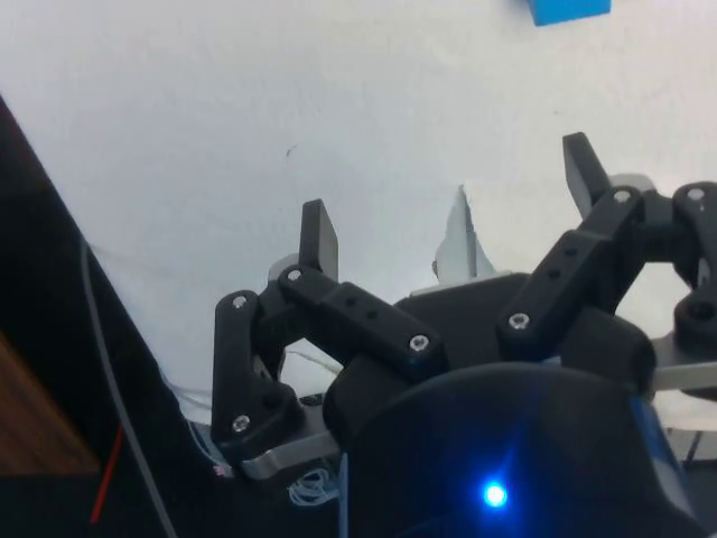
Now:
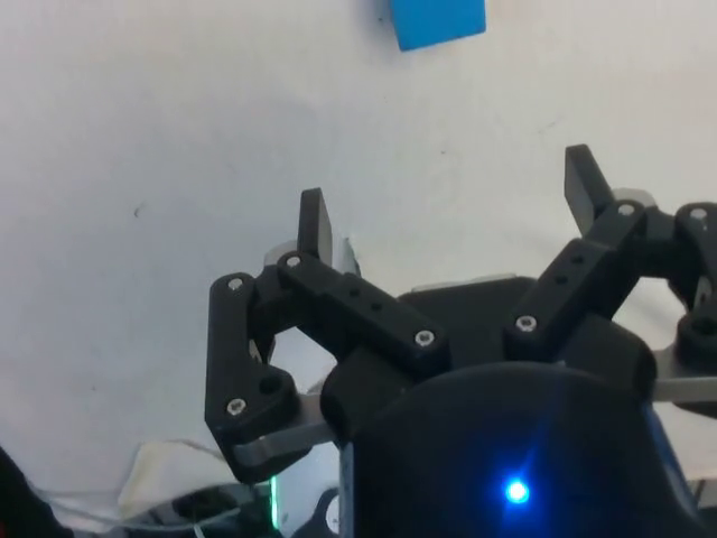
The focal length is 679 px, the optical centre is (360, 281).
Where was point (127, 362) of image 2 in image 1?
[262, 280]
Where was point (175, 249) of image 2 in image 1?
[316, 186]
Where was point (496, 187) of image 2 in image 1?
[602, 149]
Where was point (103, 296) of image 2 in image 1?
[251, 222]
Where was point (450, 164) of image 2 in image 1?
[564, 125]
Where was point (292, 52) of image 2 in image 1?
[440, 22]
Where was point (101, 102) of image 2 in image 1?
[276, 58]
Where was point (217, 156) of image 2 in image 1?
[363, 108]
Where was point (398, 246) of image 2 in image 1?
[507, 195]
